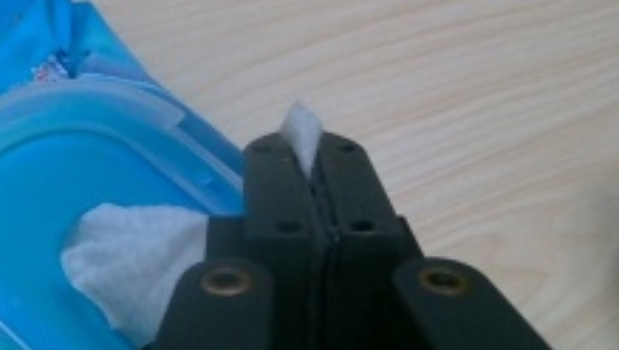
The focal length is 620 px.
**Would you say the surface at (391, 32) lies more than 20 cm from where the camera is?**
Yes

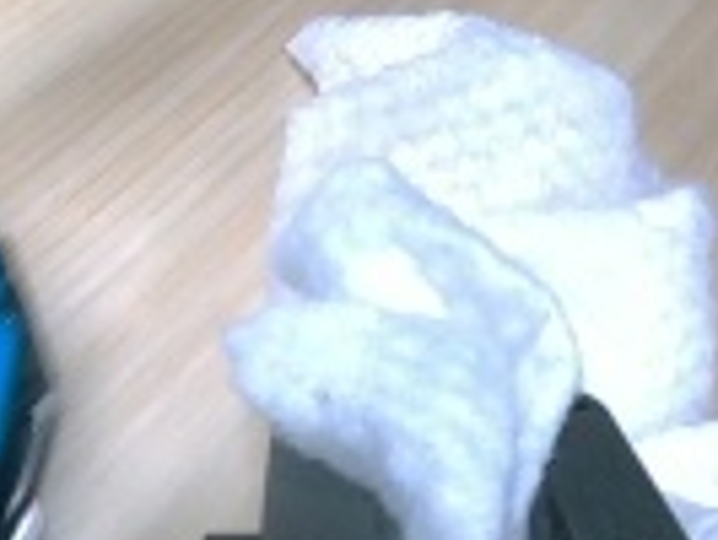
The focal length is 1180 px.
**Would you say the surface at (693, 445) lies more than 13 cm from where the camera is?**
No

